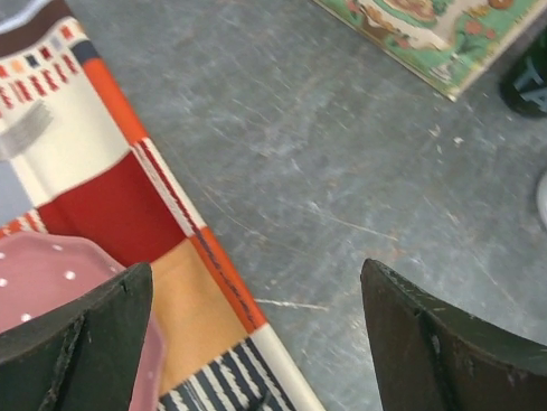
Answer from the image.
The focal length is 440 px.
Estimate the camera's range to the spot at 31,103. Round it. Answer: About 38 centimetres.
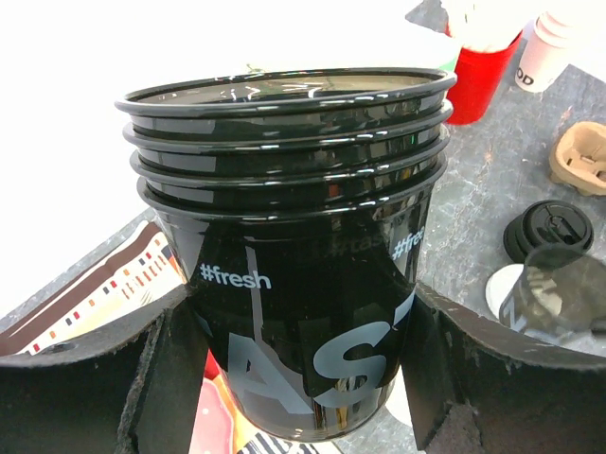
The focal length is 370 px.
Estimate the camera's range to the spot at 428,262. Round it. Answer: About 55 centimetres.
